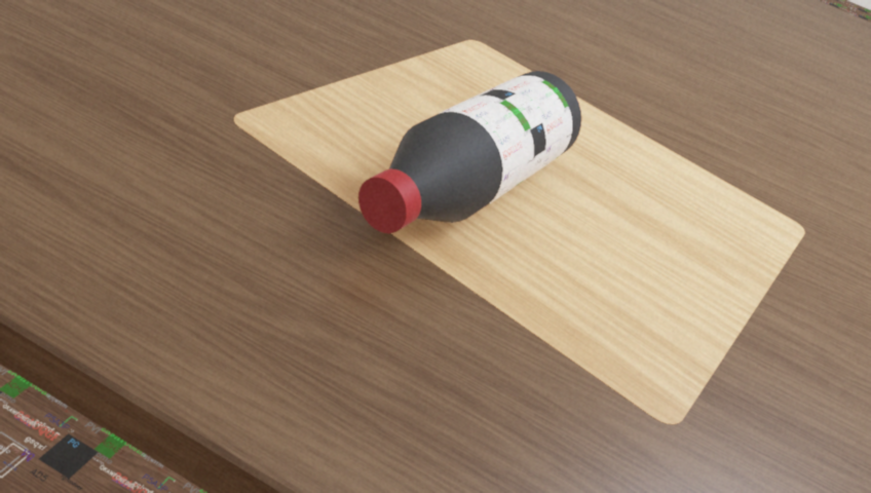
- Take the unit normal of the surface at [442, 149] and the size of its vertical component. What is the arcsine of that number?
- 64°
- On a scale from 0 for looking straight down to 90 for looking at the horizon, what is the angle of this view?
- 54°
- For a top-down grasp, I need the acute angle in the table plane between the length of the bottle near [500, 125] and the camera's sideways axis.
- 56°
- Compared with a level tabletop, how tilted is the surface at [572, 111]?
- 50°
